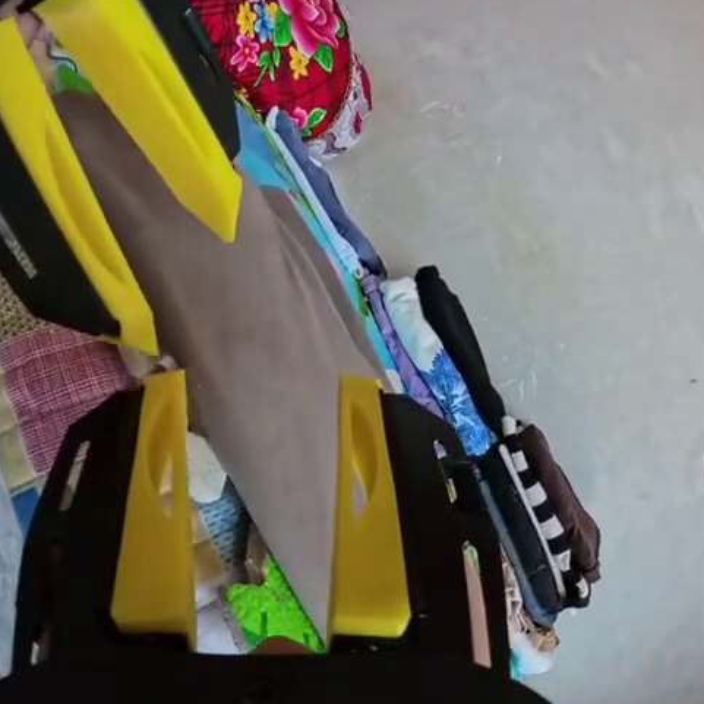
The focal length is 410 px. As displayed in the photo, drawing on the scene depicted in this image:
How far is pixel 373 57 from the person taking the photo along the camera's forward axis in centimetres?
125.6

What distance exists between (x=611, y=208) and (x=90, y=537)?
55.15 inches

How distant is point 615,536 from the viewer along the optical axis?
1.071 metres

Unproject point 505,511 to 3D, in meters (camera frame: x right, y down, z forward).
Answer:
(0.331, 0.320, 0.803)

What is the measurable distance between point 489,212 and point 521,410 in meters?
0.582

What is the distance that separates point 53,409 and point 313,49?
1065 millimetres

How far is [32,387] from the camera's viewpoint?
0.601 ft

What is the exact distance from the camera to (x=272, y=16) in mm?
737

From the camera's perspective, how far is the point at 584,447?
1.117 metres

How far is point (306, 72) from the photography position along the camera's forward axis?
89.1 cm

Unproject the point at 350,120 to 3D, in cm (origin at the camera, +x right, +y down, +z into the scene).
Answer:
(2.1, -68.5, 113.6)

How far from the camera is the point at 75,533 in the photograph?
0.060 metres

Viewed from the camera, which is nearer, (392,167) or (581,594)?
(581,594)

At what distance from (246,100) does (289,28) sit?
0.717 feet

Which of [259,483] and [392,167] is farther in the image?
[392,167]

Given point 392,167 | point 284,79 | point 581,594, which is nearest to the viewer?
point 581,594

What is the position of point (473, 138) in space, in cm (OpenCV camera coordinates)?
(40.2, -66.1, 119.7)

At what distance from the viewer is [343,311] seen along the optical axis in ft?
1.683

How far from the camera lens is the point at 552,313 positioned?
1.150 metres

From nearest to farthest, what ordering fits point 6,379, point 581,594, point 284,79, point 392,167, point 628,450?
point 6,379 < point 581,594 < point 284,79 < point 628,450 < point 392,167

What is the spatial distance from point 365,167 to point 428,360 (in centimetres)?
76.8

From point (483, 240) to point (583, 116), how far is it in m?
0.543

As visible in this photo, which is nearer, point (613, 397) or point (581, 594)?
point (581, 594)
